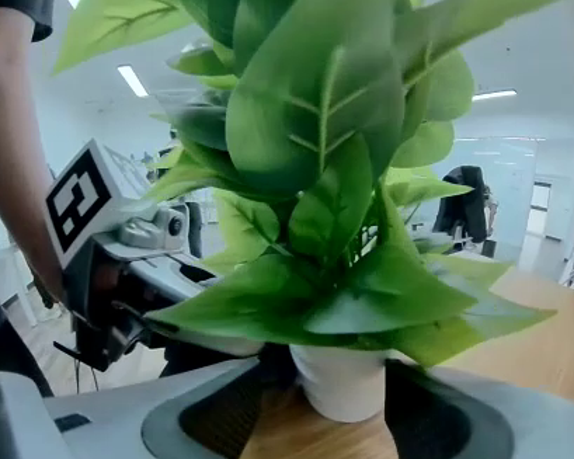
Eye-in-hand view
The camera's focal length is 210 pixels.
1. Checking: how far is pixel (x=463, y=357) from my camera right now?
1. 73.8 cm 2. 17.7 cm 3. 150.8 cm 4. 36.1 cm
2.
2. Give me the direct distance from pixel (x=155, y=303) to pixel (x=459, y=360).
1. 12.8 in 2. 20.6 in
1.
